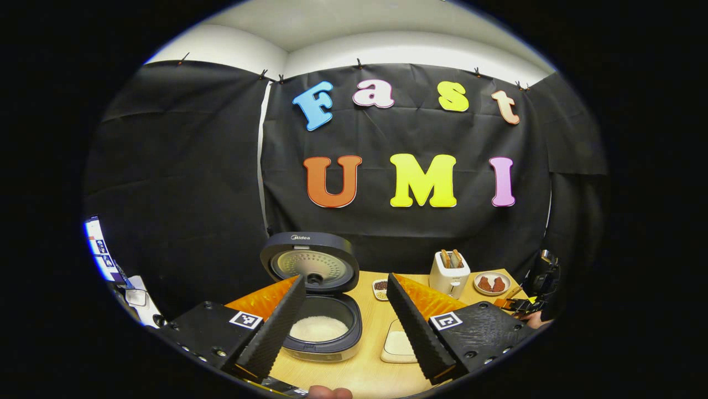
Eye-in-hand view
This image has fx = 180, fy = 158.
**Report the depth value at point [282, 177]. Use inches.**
Approximately 37 in

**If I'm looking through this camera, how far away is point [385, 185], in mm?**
Approximately 847 mm

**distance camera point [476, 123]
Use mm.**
Approximately 671 mm

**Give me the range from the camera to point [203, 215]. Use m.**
Approximately 0.63 m

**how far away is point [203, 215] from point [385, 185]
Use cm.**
Approximately 93 cm

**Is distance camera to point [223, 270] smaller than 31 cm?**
No

